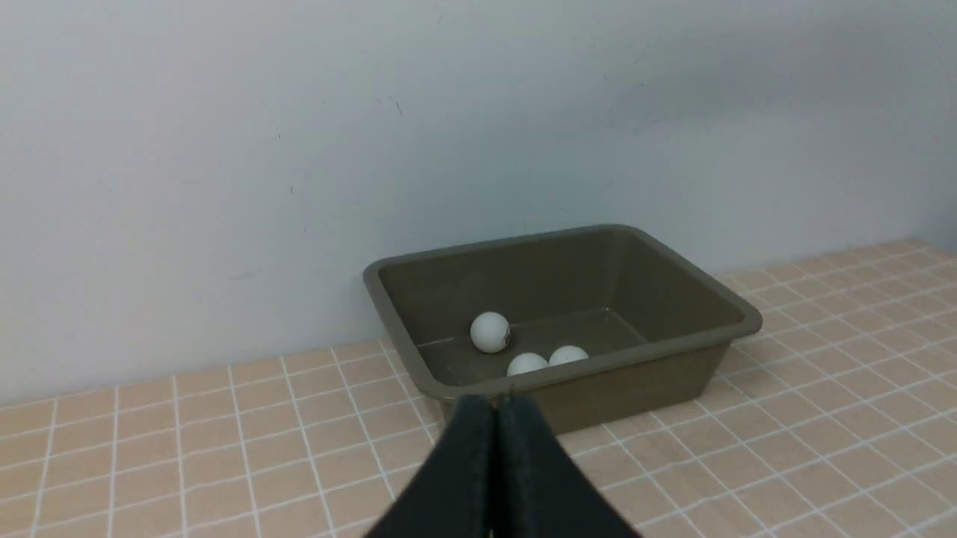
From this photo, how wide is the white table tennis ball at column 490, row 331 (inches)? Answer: ~1.5 inches
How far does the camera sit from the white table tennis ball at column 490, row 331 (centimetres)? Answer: ~65.2 centimetres
